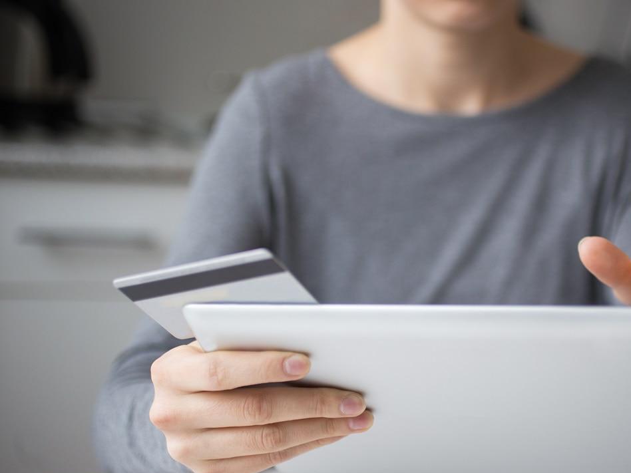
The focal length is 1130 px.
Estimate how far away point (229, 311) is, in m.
0.502
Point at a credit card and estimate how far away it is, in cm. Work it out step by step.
Position in the image: (211, 287)
Edges: (126, 295), (295, 277)
Apparent size = sqrt((295 - 126)**2 + (295 - 277)**2) = 170 px
Physical size ~ 7.6 cm
Distance = focal length * physical size / apparent size = 1130 * 7.6 / 170 = 50.5 cm
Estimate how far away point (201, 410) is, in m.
0.548
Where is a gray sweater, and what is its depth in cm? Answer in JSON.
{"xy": [426, 215], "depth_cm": 86.6}
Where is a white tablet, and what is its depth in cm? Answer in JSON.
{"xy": [494, 389], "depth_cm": 51.4}
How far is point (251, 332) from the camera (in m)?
0.509
